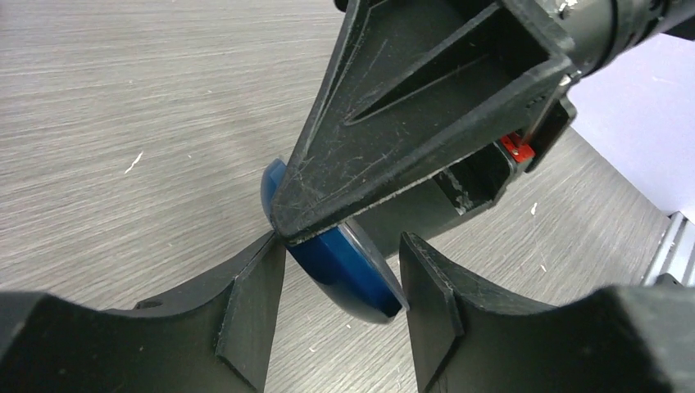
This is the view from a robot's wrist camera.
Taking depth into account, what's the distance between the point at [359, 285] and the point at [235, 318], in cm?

3.5 cm

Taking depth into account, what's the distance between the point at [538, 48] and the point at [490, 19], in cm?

1.4 cm

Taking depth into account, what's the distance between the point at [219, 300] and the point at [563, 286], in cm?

42.1 cm

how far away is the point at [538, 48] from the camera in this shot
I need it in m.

0.082 m

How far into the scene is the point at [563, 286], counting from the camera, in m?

0.391 m

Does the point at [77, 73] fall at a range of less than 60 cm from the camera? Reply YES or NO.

YES

